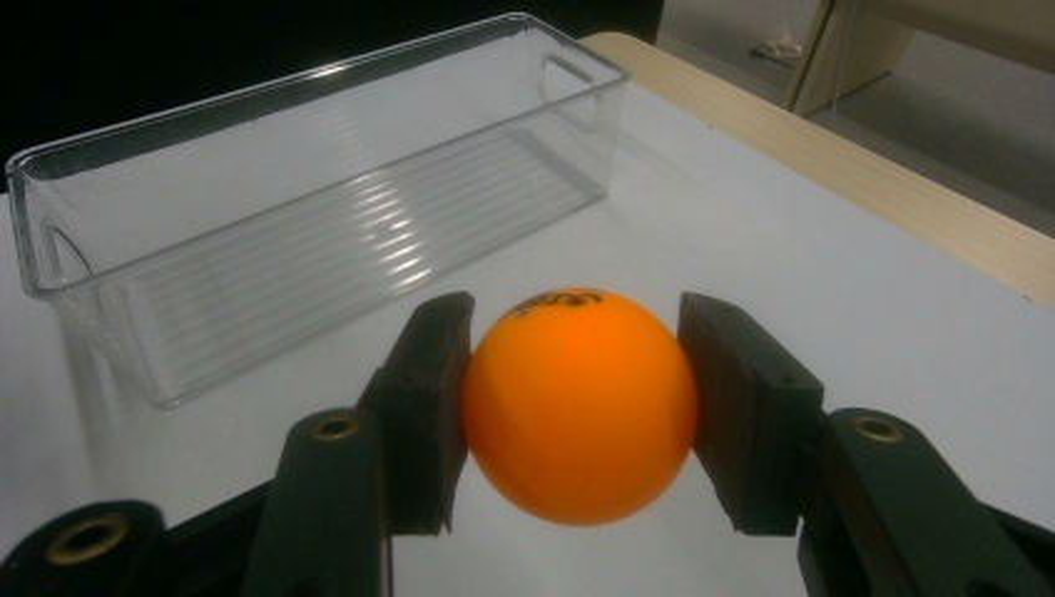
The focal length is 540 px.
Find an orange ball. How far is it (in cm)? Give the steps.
Position in the image: (580, 384)
Endpoints: (578, 289), (578, 523)
Apparent size = 523 - 289 = 234 px
True size: about 3.4 cm
Depth = focal length * true size / apparent size = 540 * 3.4 / 234 = 7.8 cm
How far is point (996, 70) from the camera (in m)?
1.794
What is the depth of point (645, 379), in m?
0.076
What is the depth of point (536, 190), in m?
0.282
